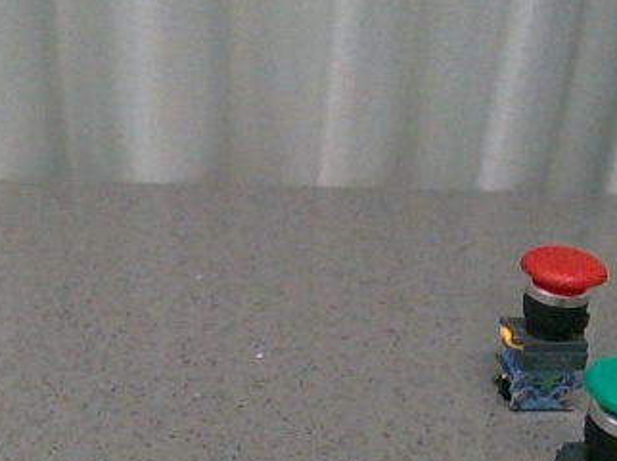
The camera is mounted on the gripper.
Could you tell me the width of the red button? Approx. 3.7 cm.
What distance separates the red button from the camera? Approx. 34.8 cm.
